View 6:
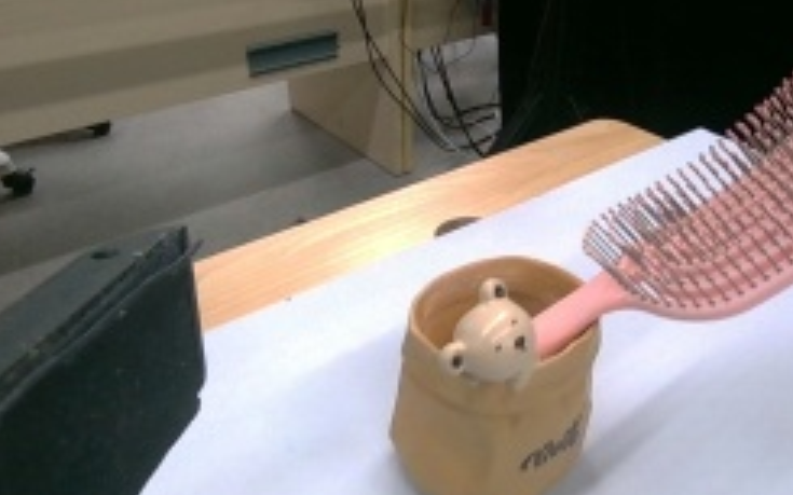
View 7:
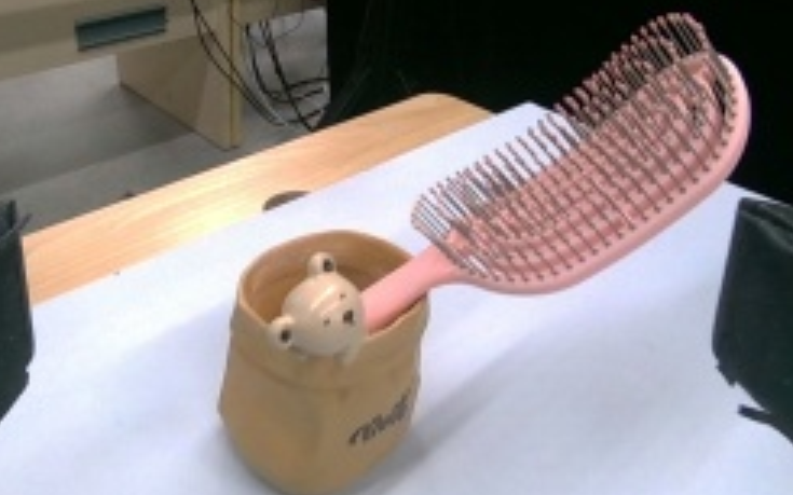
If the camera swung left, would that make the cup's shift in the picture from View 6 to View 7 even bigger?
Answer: no
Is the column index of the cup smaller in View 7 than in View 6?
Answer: yes
